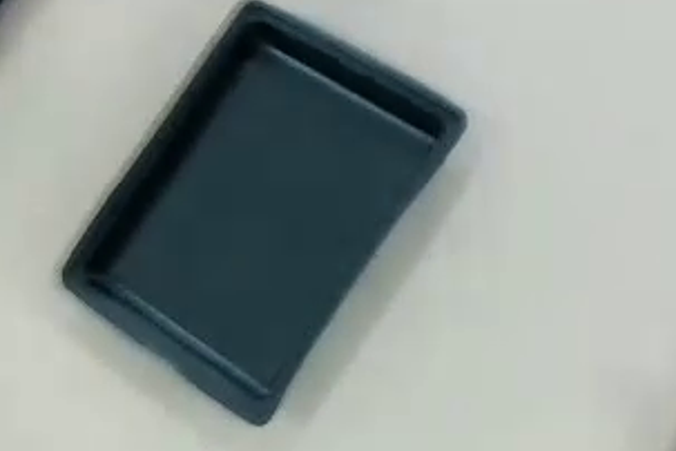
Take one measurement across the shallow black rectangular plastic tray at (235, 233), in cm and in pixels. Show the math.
True size ≈ 18.7 cm
Edge pixels: (158, 353), (360, 53)
Apparent size = √((360 − 158)² + (353 − 53)²) = 362 px
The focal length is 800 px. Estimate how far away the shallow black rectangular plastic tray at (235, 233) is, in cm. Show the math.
Depth = focal length × true size ÷ apparent size = 800 × 18.7 ÷ 362 = 41.3 cm
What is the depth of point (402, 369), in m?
0.405
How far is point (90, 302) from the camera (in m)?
0.409
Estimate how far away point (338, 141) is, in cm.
42.8
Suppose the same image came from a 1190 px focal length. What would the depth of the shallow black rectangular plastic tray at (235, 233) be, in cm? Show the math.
Depth = focal length × true size ÷ apparent size = 1190 × 18.7 ÷ 362 = 61.5 cm
